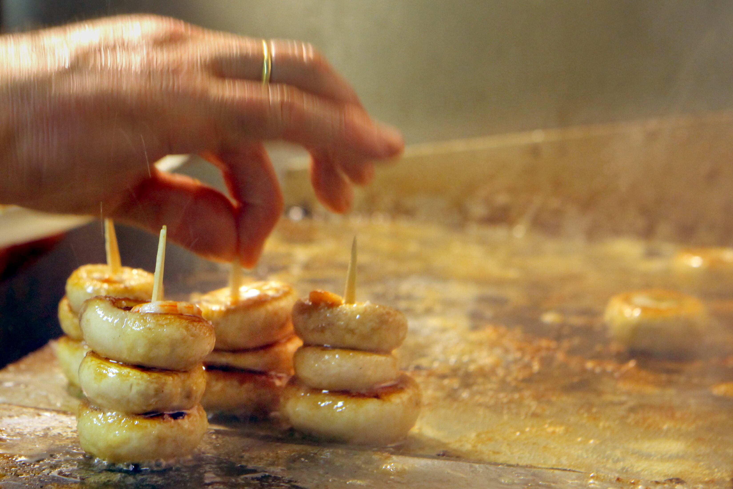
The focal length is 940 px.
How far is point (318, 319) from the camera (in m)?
0.406
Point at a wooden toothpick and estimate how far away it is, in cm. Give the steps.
Pixel: (159, 267)
Opposite edges: (155, 301), (164, 226)
Size in pixels = √((164 − 155)² + (301 − 226)²) = 76 px
Physical size ≈ 3.0 cm
Depth = focal length × physical size ÷ size in pixels = 940 × 3.0 ÷ 76 = 37.1 cm
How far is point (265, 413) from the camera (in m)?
0.425
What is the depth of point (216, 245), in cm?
43.4
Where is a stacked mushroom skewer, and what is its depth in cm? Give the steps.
Pixel: (143, 376)
Opposite edges: (134, 462), (163, 229)
Size in pixels = √((163 − 134)² + (462 − 229)²) = 235 px
Physical size ≈ 9.2 cm
Depth = focal length × physical size ÷ size in pixels = 940 × 9.2 ÷ 235 = 36.8 cm
